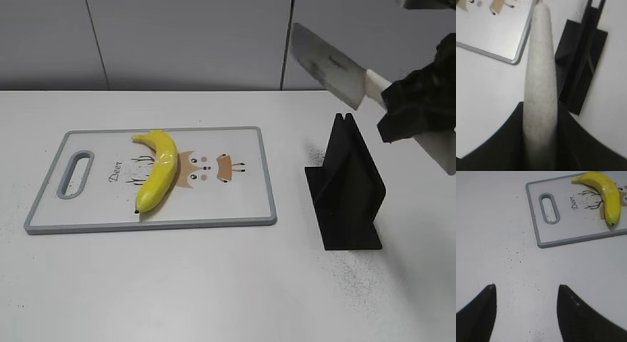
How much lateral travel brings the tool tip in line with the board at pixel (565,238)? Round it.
right by 9cm
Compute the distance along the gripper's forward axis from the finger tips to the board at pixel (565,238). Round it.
28cm
